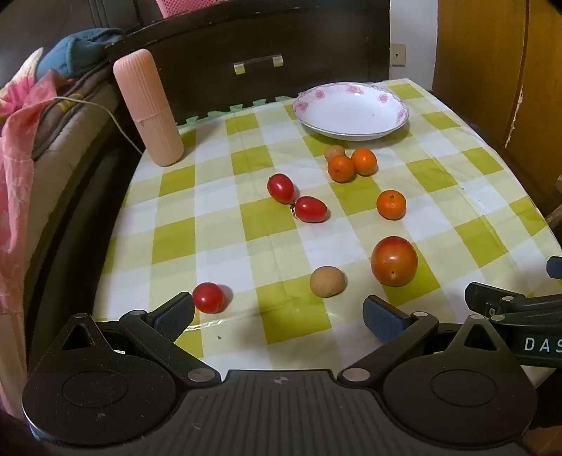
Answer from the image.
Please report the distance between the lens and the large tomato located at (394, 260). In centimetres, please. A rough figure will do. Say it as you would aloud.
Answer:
Twenty centimetres
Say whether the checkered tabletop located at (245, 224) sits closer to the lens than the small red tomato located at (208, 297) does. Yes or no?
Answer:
No
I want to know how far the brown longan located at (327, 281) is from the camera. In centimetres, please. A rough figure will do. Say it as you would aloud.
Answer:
Twenty-two centimetres
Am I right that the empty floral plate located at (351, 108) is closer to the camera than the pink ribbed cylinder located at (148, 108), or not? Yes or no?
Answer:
No
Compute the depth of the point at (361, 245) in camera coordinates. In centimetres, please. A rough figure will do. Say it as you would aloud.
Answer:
Twenty-six centimetres
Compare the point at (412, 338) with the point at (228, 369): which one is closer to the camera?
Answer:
The point at (412, 338)
